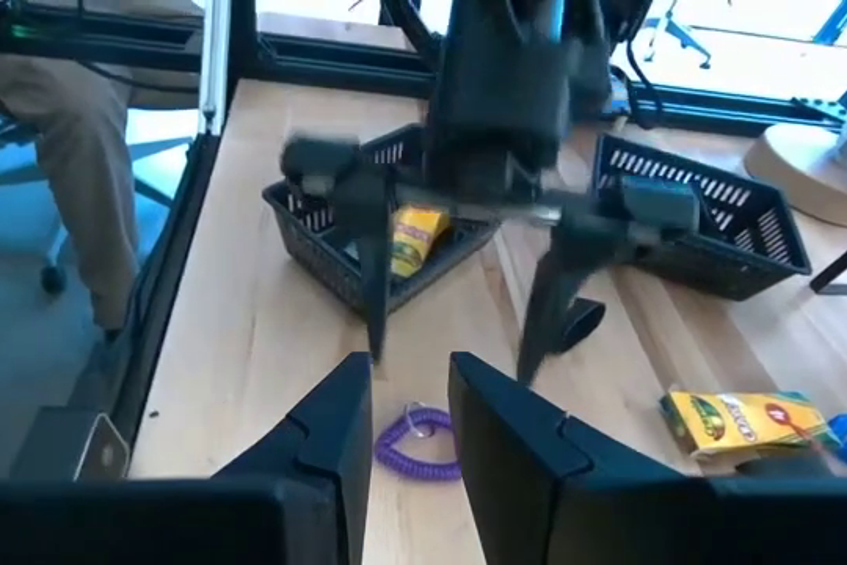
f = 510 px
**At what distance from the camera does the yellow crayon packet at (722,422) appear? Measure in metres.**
0.295

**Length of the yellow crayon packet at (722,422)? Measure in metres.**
0.096

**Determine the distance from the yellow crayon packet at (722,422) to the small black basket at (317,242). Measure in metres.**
0.259

